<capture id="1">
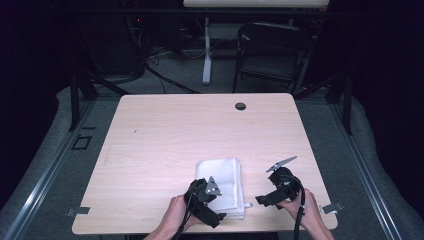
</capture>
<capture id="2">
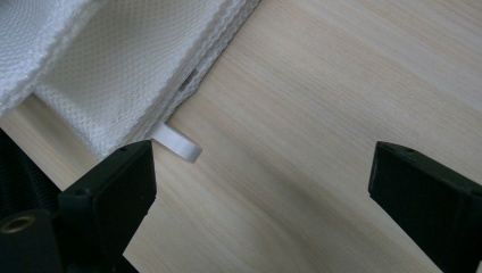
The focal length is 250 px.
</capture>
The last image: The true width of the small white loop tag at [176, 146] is 12 mm.
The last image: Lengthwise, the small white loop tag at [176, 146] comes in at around 34 mm.
